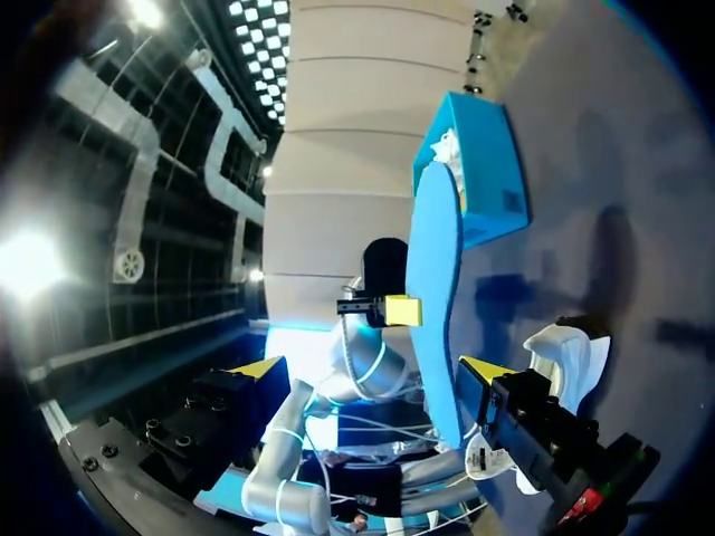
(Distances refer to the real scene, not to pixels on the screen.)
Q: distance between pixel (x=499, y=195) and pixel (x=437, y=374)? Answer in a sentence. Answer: Between pixel (x=499, y=195) and pixel (x=437, y=374), the distance is 34cm.
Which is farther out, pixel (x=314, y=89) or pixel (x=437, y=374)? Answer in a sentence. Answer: Of pixel (x=314, y=89) and pixel (x=437, y=374), the one farther from the camera is pixel (x=314, y=89).
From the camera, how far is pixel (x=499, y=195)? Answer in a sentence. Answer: Looking through the camera, pixel (x=499, y=195) is about 36cm away.
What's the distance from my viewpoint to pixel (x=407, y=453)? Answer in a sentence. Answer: In camera coordinates, pixel (x=407, y=453) has a depth of 212cm.
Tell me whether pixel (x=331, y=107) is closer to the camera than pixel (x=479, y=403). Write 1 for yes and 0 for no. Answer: 0
